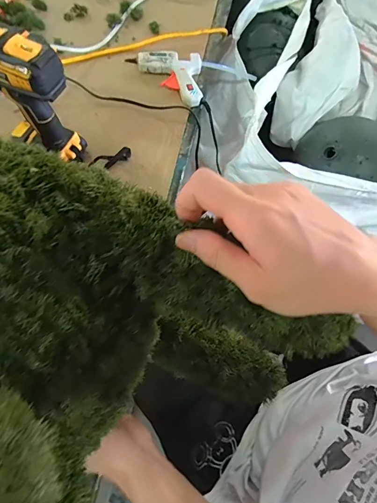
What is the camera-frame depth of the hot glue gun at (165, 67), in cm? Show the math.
Opposite edges: (136, 63), (202, 63)
Physical span parallel to the image plane ≈ 11.8 cm
Span in the image = 202 − 136 = 66 px
Focal length ≈ 350 px
Distance = focal length × physical span / span in the image = 350 × 11.8 / 66 = 62.6 cm
